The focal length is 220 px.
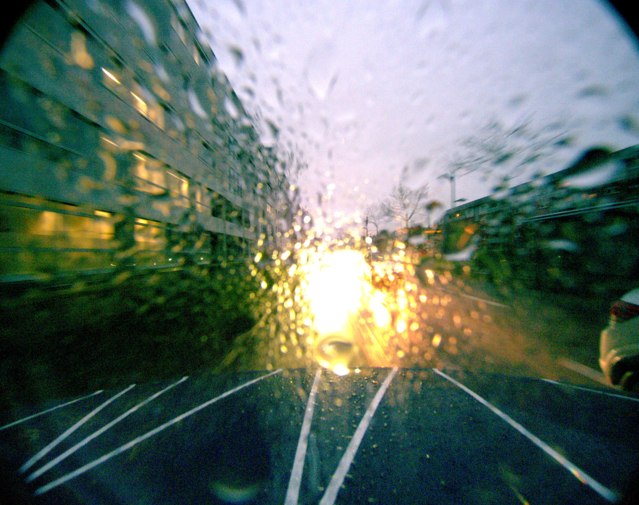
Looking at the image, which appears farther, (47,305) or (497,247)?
(497,247)

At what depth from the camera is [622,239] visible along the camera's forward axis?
20.5 ft

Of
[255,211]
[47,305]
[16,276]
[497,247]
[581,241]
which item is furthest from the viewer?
[497,247]

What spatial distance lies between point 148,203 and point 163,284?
5.48 m

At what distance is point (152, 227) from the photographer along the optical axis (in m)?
12.7

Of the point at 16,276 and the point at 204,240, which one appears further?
the point at 204,240

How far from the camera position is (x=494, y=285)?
32.3 ft

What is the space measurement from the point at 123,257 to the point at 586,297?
14.7m

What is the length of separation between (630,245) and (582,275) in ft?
22.8

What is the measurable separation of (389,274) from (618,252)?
7.38 meters

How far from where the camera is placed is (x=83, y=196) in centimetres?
887

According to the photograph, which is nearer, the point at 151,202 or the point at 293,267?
the point at 151,202

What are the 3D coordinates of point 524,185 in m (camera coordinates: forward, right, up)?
(51.97, 47.31, 16.07)

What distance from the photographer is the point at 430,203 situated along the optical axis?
23508 mm

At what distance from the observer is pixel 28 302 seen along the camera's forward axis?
242 inches

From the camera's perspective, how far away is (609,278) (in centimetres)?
207

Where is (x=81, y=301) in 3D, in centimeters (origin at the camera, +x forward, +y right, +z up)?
(640, -682, -133)

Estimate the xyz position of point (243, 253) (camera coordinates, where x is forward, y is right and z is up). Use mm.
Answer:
(26928, -9253, 124)

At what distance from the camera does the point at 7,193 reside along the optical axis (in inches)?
264

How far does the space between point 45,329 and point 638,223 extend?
13.8 m

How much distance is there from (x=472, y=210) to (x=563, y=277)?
75.8m

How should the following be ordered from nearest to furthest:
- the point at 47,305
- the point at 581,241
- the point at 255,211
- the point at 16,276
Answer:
the point at 47,305, the point at 16,276, the point at 581,241, the point at 255,211

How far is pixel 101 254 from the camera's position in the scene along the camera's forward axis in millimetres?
9762
